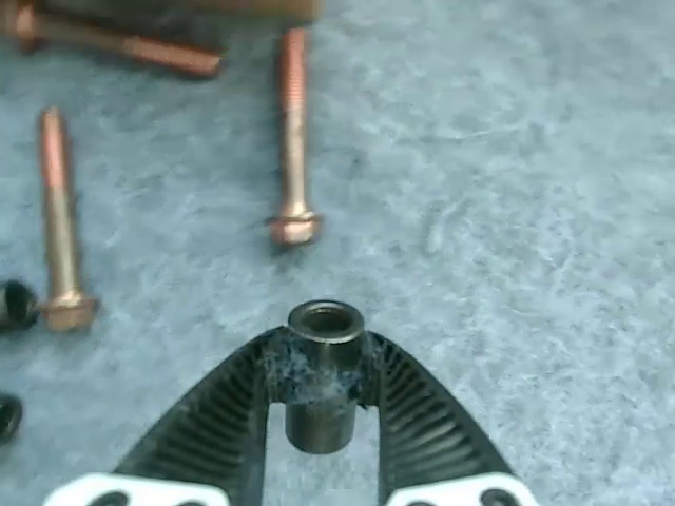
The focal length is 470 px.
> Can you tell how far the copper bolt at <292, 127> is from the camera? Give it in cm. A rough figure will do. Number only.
17
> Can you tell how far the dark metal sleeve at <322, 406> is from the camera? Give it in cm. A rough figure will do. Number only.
11
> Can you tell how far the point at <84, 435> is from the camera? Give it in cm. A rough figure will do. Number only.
17
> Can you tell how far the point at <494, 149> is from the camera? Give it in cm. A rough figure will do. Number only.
18
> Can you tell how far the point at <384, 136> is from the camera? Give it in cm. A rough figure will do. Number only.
18
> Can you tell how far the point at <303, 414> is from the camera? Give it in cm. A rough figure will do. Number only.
11
